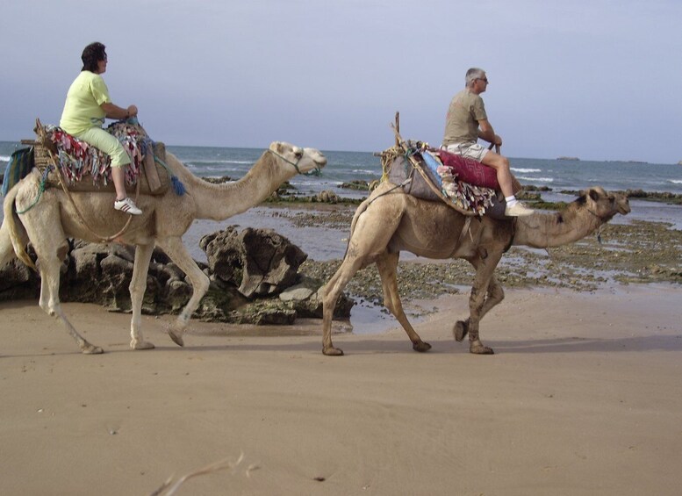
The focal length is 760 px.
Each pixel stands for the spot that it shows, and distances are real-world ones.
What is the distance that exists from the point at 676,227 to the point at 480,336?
701 inches

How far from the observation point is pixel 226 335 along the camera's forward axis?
846cm

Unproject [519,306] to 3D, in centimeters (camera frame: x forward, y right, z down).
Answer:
(1048, 246, 81)

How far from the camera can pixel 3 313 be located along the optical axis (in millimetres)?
8203

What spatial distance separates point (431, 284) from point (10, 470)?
332 inches

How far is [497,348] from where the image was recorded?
26.5 ft

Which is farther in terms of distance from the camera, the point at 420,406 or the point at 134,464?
the point at 420,406

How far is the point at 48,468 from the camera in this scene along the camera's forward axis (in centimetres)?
414

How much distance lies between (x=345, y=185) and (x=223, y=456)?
128 ft

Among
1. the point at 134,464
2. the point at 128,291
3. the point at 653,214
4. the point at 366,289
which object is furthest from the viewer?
the point at 653,214

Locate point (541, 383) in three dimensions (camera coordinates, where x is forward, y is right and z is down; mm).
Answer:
(6395, 1686, 1139)

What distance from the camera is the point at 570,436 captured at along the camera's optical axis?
4996mm

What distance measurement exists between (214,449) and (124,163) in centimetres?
334

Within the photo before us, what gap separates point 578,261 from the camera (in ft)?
49.2

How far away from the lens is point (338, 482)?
13.7 ft

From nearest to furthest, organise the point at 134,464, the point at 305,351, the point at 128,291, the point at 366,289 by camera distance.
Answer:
the point at 134,464 < the point at 305,351 < the point at 128,291 < the point at 366,289

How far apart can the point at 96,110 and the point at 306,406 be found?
3.60 metres

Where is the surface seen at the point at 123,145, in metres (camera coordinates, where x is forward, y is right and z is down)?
(7.05, -2.02, -0.95)

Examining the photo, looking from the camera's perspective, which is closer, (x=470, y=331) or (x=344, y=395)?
(x=344, y=395)

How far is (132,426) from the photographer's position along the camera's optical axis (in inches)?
187

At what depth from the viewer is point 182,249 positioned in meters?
7.29

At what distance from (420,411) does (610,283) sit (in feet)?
27.5

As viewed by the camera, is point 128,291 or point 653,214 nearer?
point 128,291
